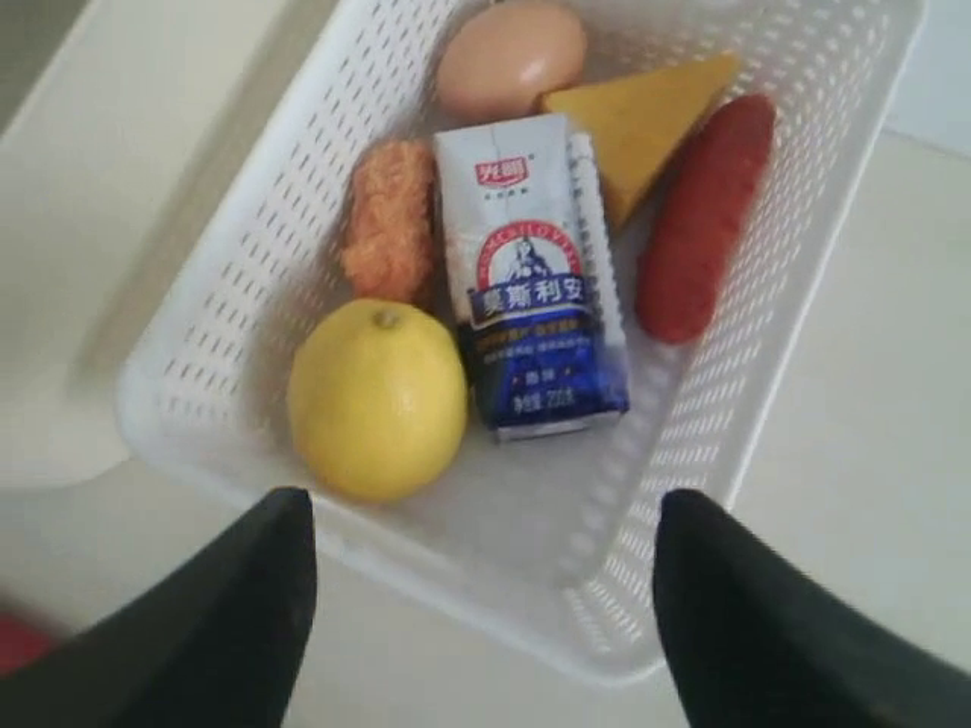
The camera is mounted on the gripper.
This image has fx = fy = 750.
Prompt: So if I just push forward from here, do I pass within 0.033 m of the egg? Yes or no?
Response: No

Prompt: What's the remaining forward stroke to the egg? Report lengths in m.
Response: 0.171

